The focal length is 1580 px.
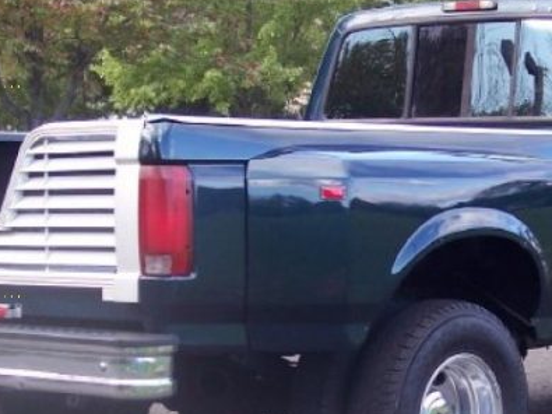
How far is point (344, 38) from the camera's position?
27.0ft

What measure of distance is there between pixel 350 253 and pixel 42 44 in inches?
862

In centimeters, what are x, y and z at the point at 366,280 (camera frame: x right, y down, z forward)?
(32, 26, 559)

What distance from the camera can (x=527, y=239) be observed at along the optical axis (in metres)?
6.19

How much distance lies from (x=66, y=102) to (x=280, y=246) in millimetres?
22841

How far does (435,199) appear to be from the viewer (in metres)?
5.83

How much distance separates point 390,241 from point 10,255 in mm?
1355

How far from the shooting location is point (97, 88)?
133ft

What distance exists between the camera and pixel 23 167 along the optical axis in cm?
562

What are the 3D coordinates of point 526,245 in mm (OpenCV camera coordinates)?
(986, 150, 6185)

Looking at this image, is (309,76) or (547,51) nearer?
(547,51)

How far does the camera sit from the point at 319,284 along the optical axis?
18.0 feet

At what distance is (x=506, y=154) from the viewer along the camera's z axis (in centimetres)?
630

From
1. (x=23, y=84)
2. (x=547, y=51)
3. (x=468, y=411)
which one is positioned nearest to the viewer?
(x=468, y=411)

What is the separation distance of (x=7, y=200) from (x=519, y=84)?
267 cm

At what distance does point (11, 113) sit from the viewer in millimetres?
30114

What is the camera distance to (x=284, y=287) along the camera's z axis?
213 inches

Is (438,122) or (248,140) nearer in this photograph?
(248,140)

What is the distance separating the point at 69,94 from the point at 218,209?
2282cm

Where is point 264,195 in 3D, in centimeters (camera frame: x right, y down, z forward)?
(-4, -4, 531)

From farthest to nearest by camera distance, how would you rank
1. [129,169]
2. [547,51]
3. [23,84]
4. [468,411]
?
1. [23,84]
2. [547,51]
3. [468,411]
4. [129,169]

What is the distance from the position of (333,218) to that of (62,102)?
23.0 meters
